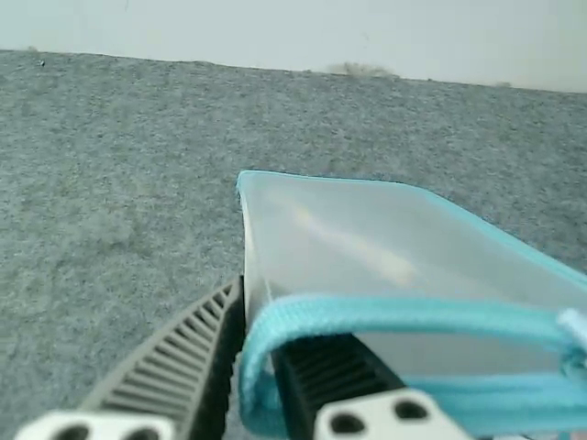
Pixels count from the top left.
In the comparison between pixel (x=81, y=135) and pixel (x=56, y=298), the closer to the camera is pixel (x=56, y=298).
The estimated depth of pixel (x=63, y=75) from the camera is 33.9 cm.
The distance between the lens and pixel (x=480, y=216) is 26.4 cm.
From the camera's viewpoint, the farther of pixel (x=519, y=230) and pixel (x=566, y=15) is pixel (x=566, y=15).
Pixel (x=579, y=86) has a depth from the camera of 36.4 cm.
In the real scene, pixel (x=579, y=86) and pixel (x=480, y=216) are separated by 20.3 cm, point to point.
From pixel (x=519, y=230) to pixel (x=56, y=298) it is 27.1 cm.
